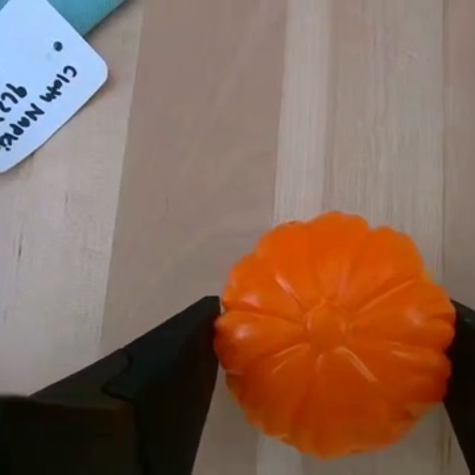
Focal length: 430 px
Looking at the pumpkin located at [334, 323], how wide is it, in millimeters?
41 millimeters
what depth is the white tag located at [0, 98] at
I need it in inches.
5.1 inches
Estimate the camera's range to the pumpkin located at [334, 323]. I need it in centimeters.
7.2 centimeters
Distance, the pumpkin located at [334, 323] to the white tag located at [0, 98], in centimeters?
12.5 centimeters
